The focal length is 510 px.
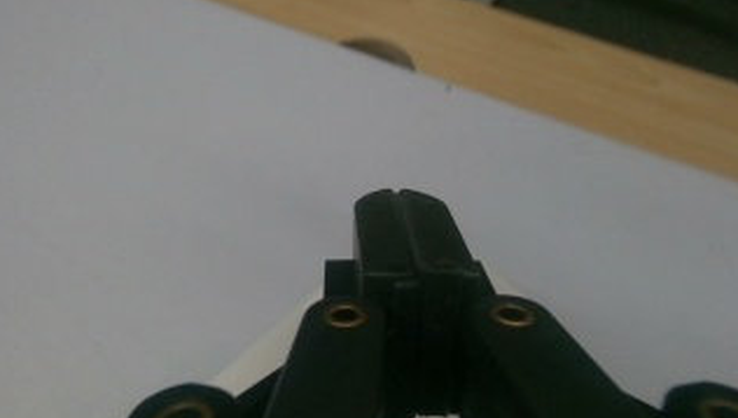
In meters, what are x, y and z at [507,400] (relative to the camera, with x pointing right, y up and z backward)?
(0.017, -0.023, -0.062)

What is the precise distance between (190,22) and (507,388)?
0.232 metres

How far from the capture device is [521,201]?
194 millimetres

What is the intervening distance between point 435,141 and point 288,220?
0.070m

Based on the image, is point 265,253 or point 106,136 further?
point 106,136

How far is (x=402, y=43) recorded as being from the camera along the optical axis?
0.266 metres

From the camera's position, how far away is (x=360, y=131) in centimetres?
20.7

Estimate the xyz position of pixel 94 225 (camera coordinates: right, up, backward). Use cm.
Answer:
(-9.6, -0.6, -17.2)

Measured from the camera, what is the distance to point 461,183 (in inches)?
7.71

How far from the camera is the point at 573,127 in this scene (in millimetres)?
218

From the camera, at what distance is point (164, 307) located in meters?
0.158

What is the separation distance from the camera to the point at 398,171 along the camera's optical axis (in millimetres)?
197

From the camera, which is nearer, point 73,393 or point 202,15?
point 73,393

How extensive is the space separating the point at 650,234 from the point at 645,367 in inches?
2.03

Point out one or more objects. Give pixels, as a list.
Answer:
- small round notch (377, 50)
- power strip (267, 360)

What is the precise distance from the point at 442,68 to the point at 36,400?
0.217m

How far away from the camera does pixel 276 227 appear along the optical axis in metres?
0.178

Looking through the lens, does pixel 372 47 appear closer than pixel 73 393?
No
